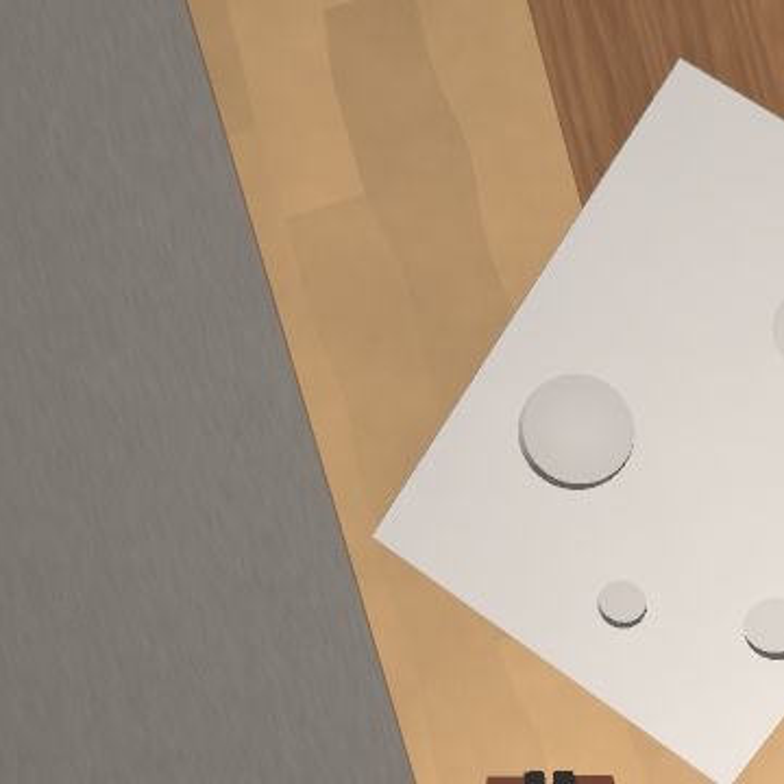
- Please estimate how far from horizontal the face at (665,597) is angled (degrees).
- 0°.
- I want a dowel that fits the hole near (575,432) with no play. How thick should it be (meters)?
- 0.043 m.
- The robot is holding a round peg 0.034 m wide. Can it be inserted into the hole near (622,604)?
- No.
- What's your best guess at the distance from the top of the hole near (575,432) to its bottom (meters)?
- 0.013 m.
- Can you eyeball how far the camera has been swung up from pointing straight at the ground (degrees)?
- 17°.
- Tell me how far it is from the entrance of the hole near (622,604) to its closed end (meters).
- 0.007 m.
